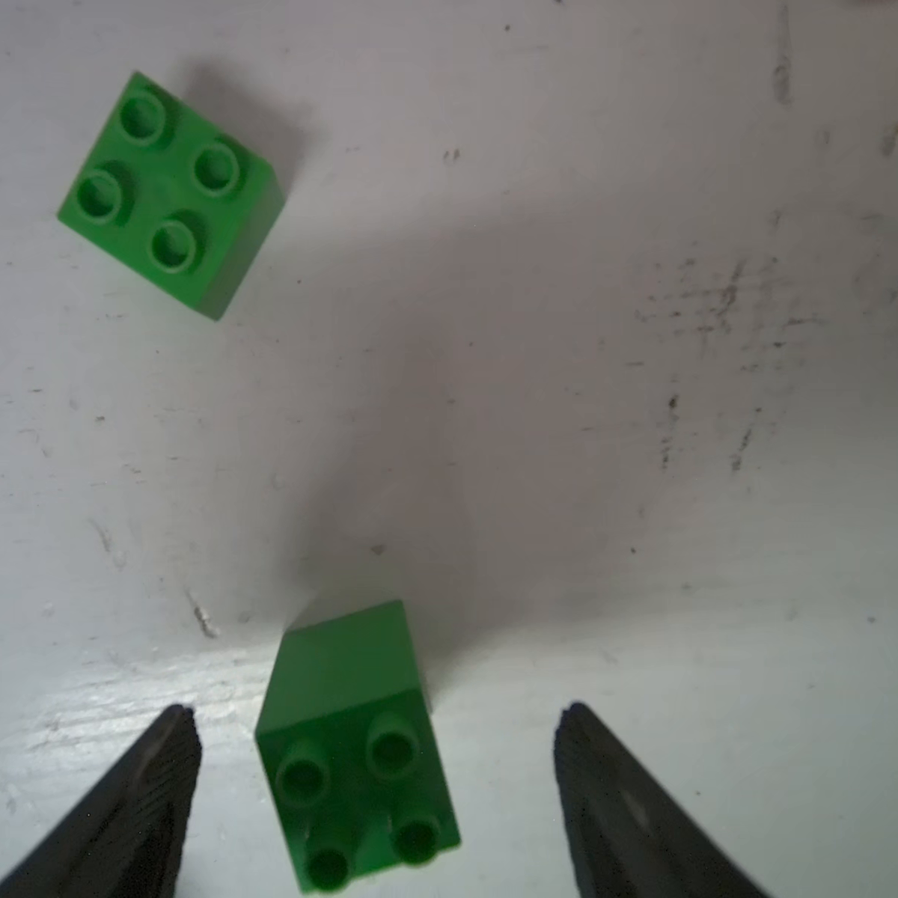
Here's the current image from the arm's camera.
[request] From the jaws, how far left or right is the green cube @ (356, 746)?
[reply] Left 0.4 centimetres.
